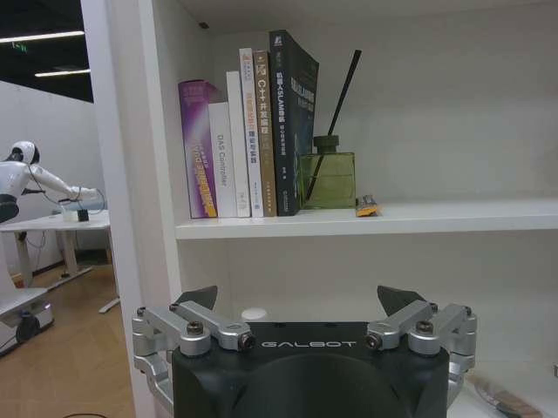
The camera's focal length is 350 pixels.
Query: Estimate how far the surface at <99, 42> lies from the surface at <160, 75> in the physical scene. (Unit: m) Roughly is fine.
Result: 0.35 metres
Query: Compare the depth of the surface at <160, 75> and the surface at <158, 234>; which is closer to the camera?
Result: the surface at <160, 75>
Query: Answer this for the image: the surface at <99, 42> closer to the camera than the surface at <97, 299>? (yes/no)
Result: yes
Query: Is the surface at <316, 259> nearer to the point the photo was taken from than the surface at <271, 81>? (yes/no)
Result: no
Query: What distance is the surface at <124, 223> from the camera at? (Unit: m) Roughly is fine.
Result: 0.74 metres
